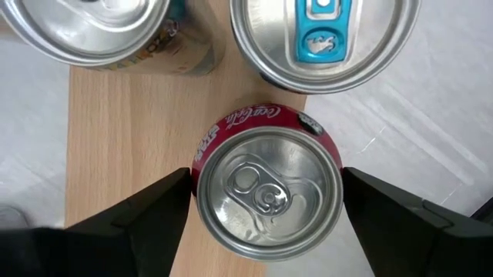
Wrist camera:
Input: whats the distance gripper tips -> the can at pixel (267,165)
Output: 19 millimetres
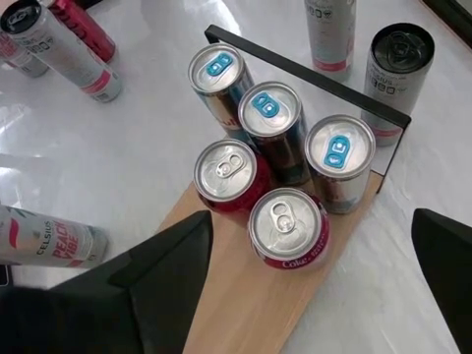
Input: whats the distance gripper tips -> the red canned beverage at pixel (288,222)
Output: 129 millimetres
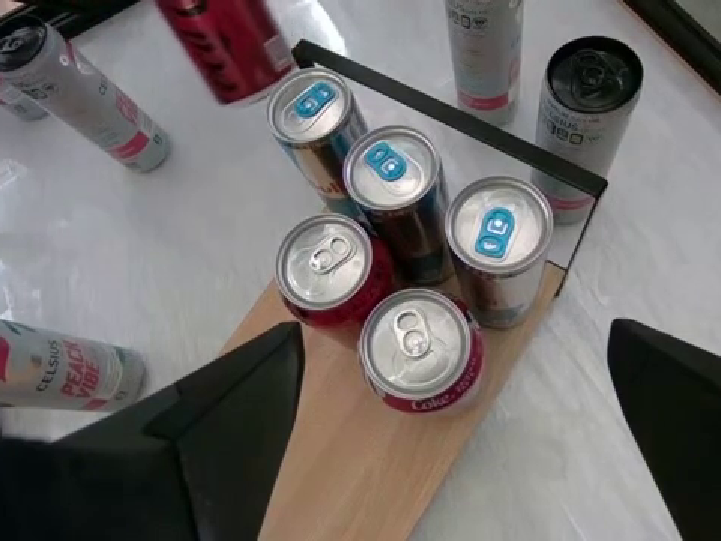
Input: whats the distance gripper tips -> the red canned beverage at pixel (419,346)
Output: 129 millimetres
